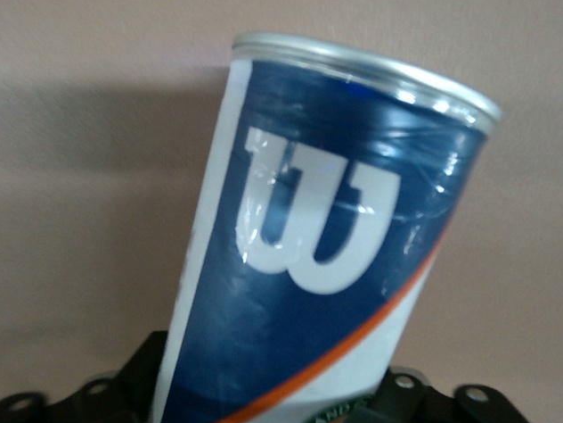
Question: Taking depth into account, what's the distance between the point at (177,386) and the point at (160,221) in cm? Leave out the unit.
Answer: 6

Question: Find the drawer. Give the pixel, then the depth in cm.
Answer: not in frame

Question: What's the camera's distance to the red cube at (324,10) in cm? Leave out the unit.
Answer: not in view

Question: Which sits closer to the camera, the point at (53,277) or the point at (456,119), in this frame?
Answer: point at (456,119)

